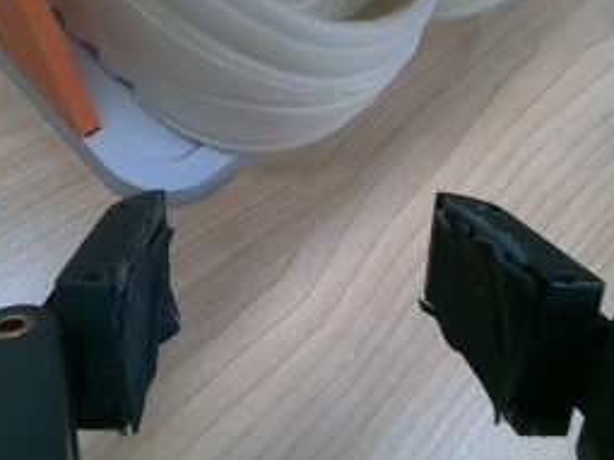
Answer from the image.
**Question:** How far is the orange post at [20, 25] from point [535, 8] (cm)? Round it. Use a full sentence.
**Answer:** Going straight from the orange post at [20, 25] to point [535, 8] covers 22 centimetres.

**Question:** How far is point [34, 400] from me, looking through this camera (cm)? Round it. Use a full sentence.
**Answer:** Looking through the camera, point [34, 400] is about 5 centimetres away.

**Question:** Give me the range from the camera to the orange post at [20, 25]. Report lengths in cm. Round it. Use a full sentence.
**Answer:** The distance between the lens and the orange post at [20, 25] is 12 centimetres.

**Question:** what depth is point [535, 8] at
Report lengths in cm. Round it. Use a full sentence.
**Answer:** The distance from the camera to point [535, 8] is 25 centimetres.

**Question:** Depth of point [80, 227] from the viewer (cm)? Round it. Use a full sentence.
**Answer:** From where the picture was taken, point [80, 227] is about 14 centimetres away.

